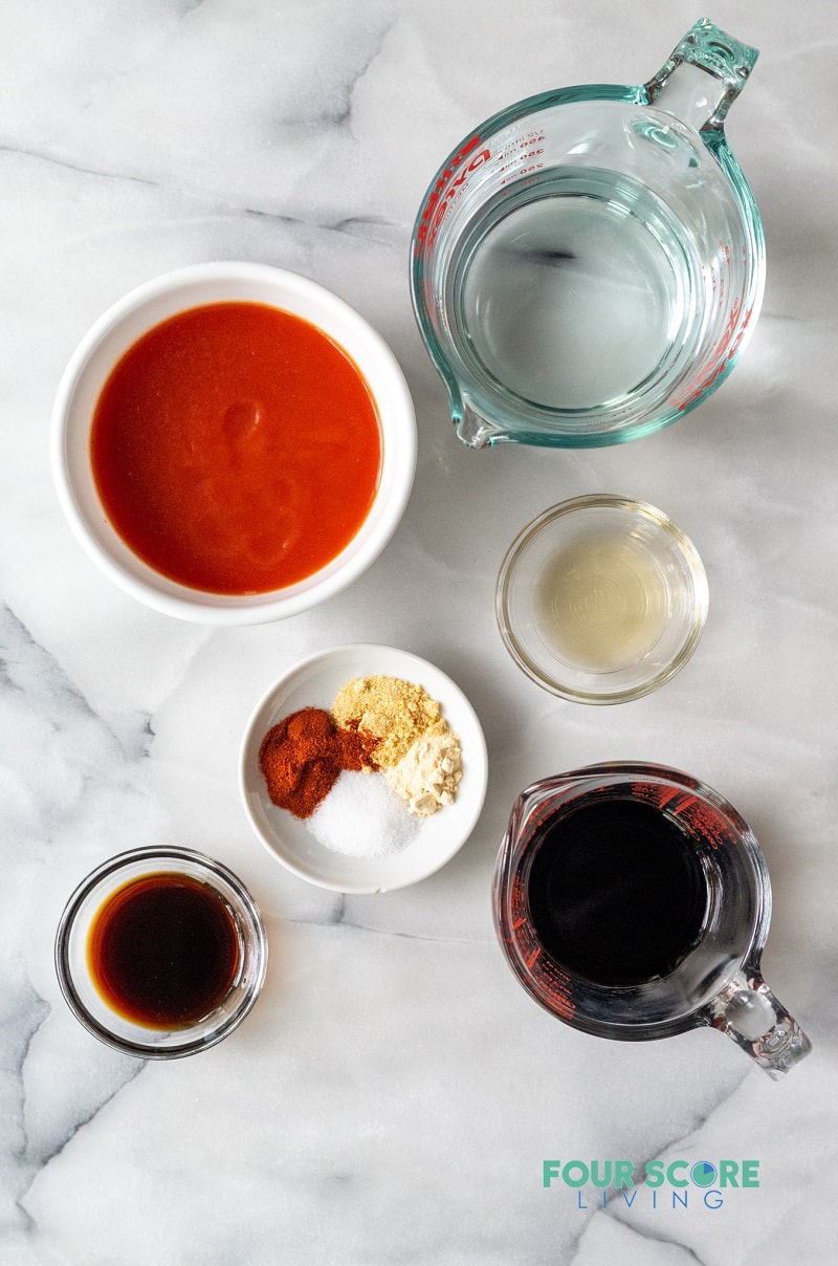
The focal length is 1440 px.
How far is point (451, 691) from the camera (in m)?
0.53
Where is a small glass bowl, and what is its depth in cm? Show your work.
Pixel: (94, 999)
Edge pixels: (59, 976), (263, 931)
Size in pixels = √((263 − 59)² + (976 − 931)²) = 209 px
Real size ≈ 7.8 cm
Depth = focal length × real size / size in pixels = 1440 × 7.8 / 209 = 53.7 cm
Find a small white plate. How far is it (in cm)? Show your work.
Pixel: (323, 694)
Edge pixels: (340, 646), (383, 892)
Size in pixels = √((383 − 340)² + (892 − 646)²) = 250 px
Real size ≈ 9.1 cm
Depth = focal length × real size / size in pixels = 1440 × 9.1 / 250 = 52.4 cm
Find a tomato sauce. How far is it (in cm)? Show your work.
Pixel: (237, 448)
Edge pixels: (146, 333), (328, 561)
Size in pixels = √((328 − 146)² + (561 − 333)²) = 292 px
Real size ≈ 10.0 cm
Depth = focal length × real size / size in pixels = 1440 × 10.0 / 292 = 49.3 cm
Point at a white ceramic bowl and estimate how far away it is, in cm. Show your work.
Pixel: (158, 311)
Edge pixels: (52, 451), (414, 418)
Size in pixels = √((414 − 52)² + (451 − 418)²) = 364 px
Real size ≈ 12.2 cm
Depth = focal length × real size / size in pixels = 1440 × 12.2 / 364 = 48.3 cm
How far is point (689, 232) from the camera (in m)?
0.51
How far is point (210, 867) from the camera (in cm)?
53.1
